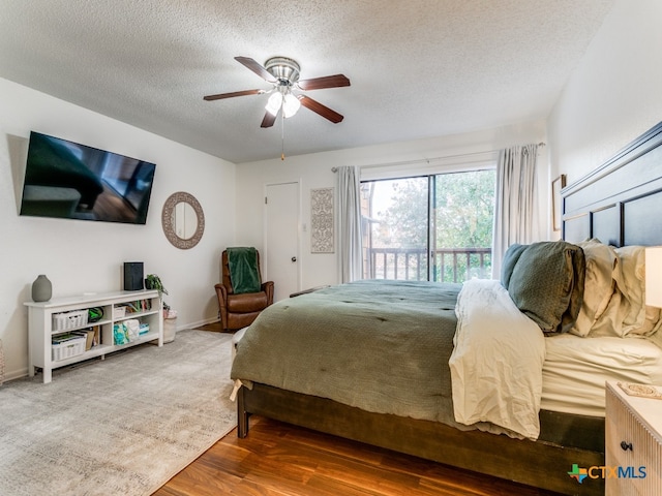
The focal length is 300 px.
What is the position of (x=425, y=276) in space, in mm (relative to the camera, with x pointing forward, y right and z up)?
(4109, 1304, -392)

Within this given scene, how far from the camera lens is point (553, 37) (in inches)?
79.5

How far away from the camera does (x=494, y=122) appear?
3492 mm

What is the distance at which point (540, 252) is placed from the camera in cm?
155

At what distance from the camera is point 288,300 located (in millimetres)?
2086

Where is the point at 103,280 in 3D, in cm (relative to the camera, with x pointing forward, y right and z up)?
(333, -254, -36)

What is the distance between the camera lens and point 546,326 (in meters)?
1.32

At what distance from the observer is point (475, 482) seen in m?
1.48

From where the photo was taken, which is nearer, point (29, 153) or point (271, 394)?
point (271, 394)

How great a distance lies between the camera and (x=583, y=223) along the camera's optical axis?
2133mm

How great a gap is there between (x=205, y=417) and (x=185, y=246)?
2.87m

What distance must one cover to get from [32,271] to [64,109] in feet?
5.34

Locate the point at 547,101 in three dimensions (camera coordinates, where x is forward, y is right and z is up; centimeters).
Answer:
(297, 216, 146)

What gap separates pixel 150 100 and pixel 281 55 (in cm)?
159

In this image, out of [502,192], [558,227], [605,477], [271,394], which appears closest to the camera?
[605,477]

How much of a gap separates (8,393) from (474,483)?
3.37 metres

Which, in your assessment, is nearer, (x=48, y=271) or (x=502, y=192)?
(x=48, y=271)

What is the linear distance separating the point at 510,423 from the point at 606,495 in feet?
1.08

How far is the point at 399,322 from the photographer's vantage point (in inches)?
61.2

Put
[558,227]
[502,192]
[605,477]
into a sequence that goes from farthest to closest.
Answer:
[502,192] > [558,227] > [605,477]

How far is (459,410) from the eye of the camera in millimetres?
1272

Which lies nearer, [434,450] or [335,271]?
[434,450]

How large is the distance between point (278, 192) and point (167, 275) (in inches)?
81.5
